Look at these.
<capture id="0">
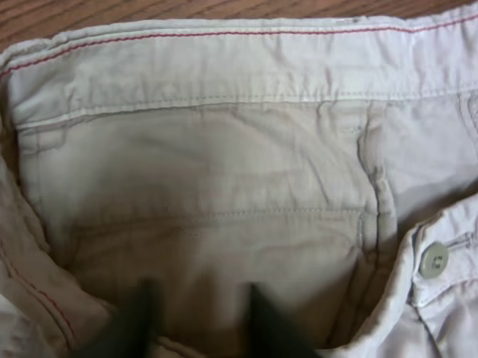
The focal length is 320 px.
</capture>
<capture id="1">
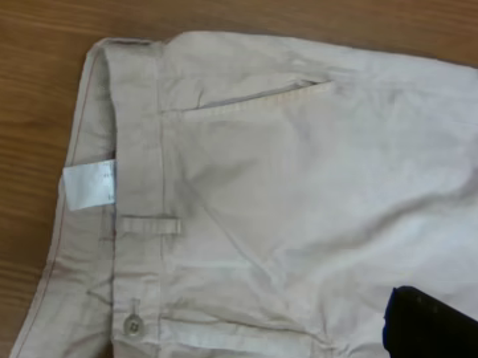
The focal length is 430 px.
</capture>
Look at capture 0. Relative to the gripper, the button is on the right.
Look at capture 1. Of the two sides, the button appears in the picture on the left.
